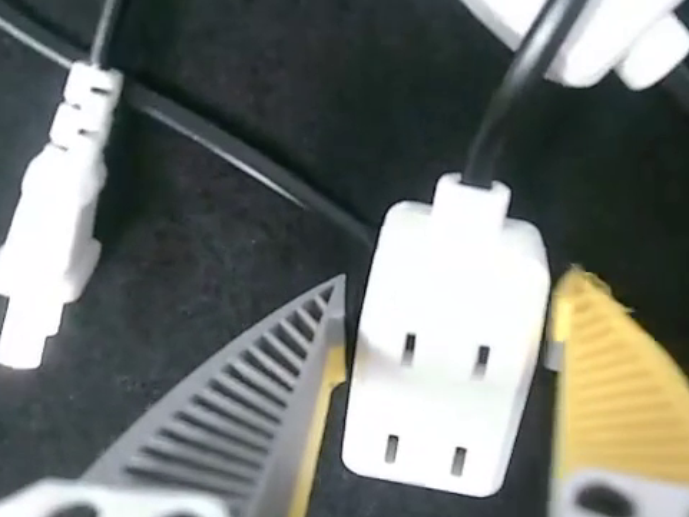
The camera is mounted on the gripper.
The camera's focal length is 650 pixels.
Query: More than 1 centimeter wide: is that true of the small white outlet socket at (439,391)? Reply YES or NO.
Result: YES
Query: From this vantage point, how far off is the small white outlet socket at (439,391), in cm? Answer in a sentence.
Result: Along the camera's viewing axis, the small white outlet socket at (439,391) is 10.5 centimeters out.
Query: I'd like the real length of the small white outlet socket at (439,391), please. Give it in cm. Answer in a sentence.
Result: Measured along its longest side, the small white outlet socket at (439,391) is about 5.2 centimeters.
